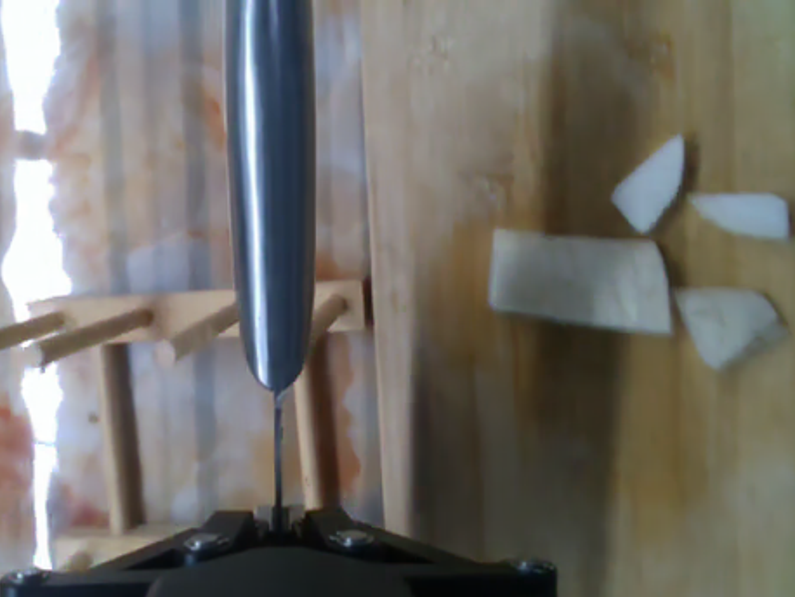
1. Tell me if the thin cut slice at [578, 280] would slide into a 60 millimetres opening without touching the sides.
Yep
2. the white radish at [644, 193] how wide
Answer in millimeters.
18 millimetres
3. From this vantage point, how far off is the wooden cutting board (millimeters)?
314 millimetres
